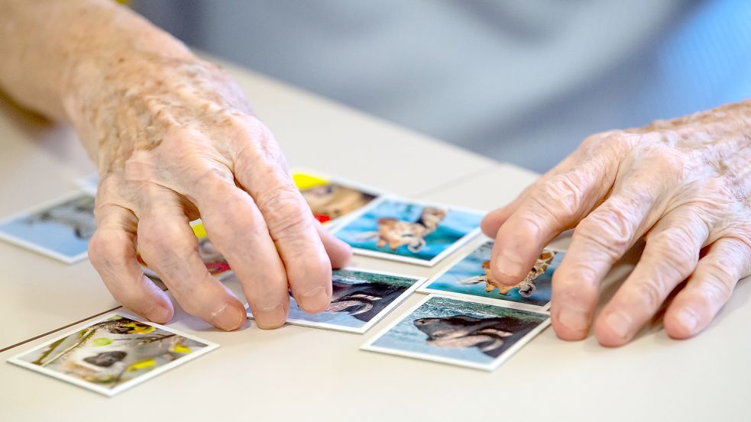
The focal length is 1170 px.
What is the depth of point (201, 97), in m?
0.478
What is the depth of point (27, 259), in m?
0.501
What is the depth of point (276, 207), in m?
0.422
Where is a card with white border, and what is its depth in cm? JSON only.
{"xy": [113, 353], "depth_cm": 41.0}
